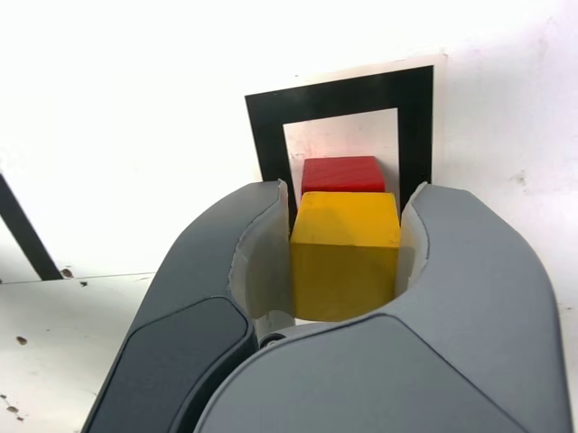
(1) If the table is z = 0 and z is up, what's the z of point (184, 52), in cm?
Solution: 0.0 centimeters
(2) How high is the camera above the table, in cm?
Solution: 19.5 centimeters
